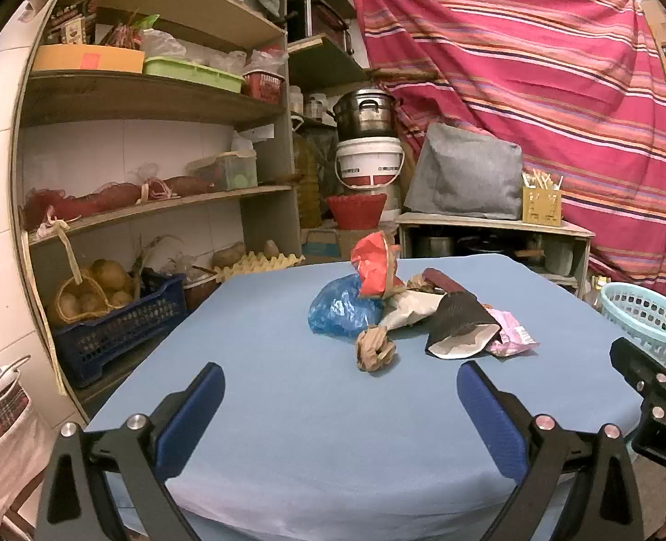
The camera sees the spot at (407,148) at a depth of 1261mm.
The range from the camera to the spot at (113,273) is 482mm.
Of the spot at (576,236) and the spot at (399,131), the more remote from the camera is the spot at (399,131).
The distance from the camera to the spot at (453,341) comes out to 292mm.
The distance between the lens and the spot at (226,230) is 1031mm.
